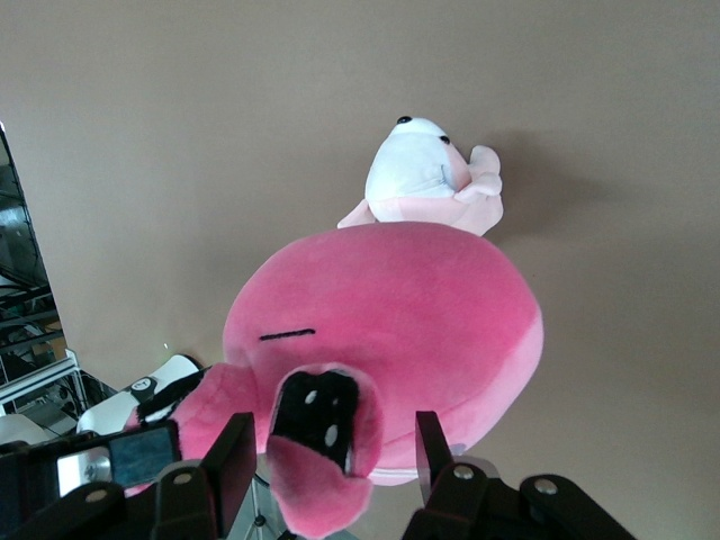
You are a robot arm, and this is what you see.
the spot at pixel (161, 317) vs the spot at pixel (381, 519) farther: the spot at pixel (161, 317)
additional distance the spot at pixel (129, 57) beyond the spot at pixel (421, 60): 286 mm
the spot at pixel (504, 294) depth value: 209 mm
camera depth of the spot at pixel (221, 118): 725 mm
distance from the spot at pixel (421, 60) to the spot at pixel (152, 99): 550 mm
